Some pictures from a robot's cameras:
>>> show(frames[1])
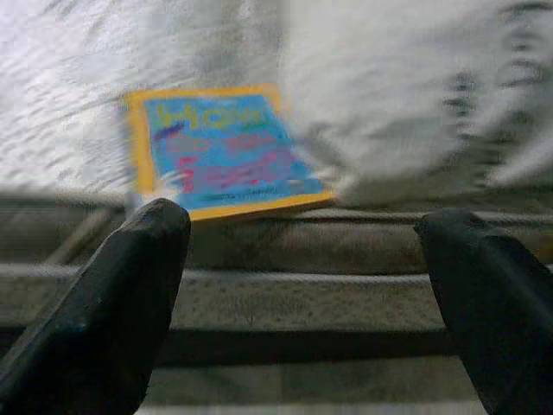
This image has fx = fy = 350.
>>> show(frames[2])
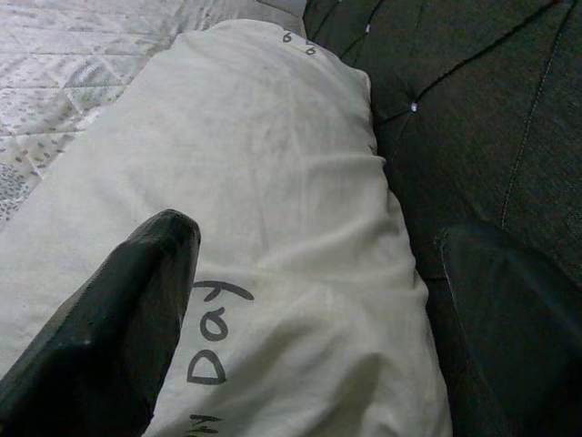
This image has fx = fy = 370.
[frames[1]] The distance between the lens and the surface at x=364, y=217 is 32.6 centimetres.
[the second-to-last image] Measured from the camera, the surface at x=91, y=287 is 6.0 centimetres away.
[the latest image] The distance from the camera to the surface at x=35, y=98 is 52.8 centimetres.
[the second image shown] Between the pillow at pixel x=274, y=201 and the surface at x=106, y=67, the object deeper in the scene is the surface at x=106, y=67.
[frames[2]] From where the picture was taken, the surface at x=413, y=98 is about 48.8 centimetres away.
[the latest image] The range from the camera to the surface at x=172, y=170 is 27.3 centimetres.
